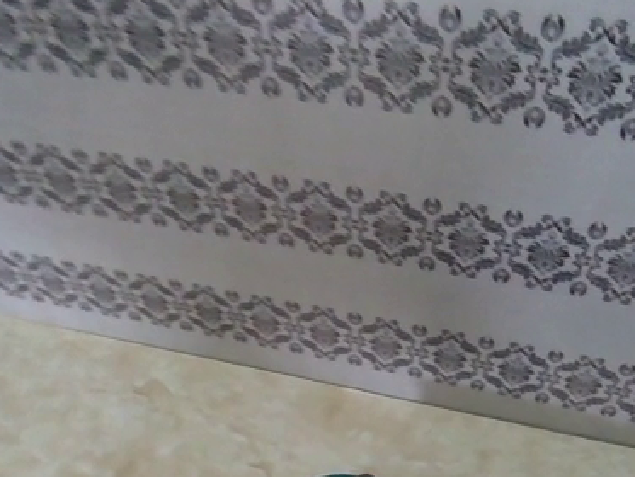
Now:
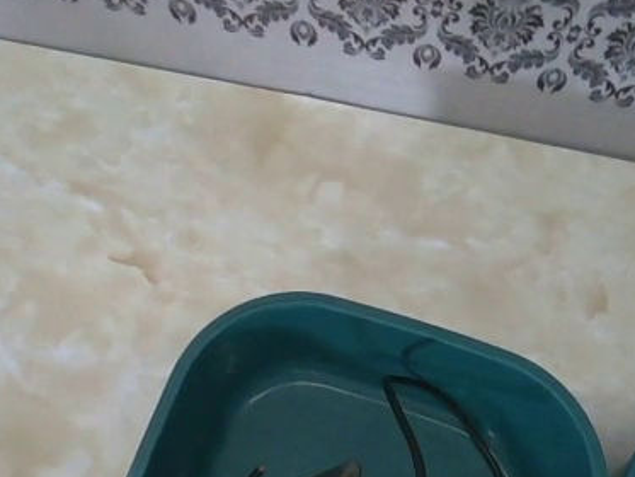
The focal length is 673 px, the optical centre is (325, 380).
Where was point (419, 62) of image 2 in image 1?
[411, 374]
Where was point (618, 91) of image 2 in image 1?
[511, 390]
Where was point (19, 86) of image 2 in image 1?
[207, 378]
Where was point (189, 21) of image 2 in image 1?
[298, 353]
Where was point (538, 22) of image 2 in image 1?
[464, 359]
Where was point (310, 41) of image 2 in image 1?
[357, 364]
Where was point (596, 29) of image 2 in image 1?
[492, 363]
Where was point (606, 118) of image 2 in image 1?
[510, 403]
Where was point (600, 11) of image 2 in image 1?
[491, 356]
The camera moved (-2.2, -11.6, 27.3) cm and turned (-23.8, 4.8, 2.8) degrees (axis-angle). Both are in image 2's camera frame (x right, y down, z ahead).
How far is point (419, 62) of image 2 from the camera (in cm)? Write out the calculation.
Match in image 1: (411, 374)
Lens distortion: small
Without the rotation = (411, 374) rotated by (23.8, -4.8, -2.8) degrees = (351, 74)
Disparity in x = 351 - 419 = -68 px
Pixels from centre = 351 - 325 = 26 px
Depth = (focal length * move right - pixels from centre * move ahead) / disparity = (673 * (-2.2) - 26 * 27.3) / (-68) = (-1480.6 - 709.8) / (-68) = -2190.4 / (-68) = 32.2 cm
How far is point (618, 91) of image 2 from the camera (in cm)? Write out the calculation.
Match in image 1: (511, 390)
Lens distortion: small
Without the rotation = (511, 390) rotated by (23.8, -4.8, -2.8) degrees = (457, 89)
Disparity in x = 457 - 618 = -161 px
Pixels from centre = 457 - 325 = 132 px
Depth = (focal length * move right - pixels from centre * move ahead) / disparity = (673 * (-2.2) - 132 * 27.3) / (-161) = (-1480.6 - 3603.6) / (-161) = -5084.2 / (-161) = 31.6 cm
